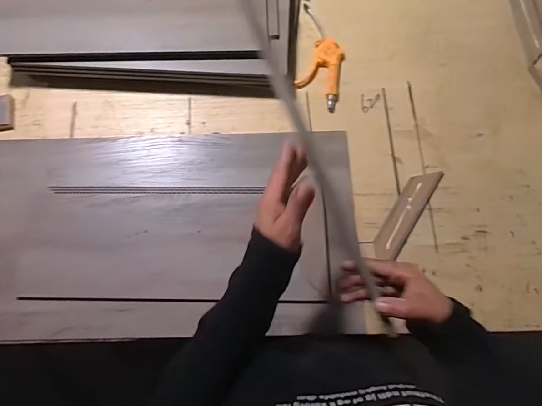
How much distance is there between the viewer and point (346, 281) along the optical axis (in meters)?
0.447

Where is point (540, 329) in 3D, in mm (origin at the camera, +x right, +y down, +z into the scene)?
(448, 211, 624)

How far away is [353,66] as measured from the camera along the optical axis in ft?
2.388

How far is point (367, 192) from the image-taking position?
66.4 centimetres

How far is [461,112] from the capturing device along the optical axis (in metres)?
0.712

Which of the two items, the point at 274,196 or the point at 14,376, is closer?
the point at 274,196

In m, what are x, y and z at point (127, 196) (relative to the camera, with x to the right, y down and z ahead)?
(-0.265, -0.012, 0.626)

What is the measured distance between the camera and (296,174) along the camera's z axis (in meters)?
0.423

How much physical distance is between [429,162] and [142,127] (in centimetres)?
55.2

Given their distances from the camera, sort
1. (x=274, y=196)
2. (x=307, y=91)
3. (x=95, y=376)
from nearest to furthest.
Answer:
1. (x=274, y=196)
2. (x=307, y=91)
3. (x=95, y=376)

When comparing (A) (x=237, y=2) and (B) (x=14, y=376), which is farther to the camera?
(B) (x=14, y=376)

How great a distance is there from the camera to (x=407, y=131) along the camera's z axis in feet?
2.297

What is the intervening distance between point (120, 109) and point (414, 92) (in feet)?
1.916

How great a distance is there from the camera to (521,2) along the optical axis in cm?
76.8

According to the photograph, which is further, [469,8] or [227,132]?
[469,8]

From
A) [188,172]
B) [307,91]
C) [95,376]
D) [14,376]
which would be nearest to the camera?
[188,172]

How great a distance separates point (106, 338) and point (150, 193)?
253mm

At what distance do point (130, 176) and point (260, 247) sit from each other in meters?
0.350

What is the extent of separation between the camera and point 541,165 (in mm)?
680

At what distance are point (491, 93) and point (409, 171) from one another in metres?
0.235

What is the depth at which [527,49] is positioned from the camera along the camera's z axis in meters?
0.744

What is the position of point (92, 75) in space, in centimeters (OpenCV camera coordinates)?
(-35.7, -25.4, 67.5)

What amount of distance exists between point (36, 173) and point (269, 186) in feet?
1.565
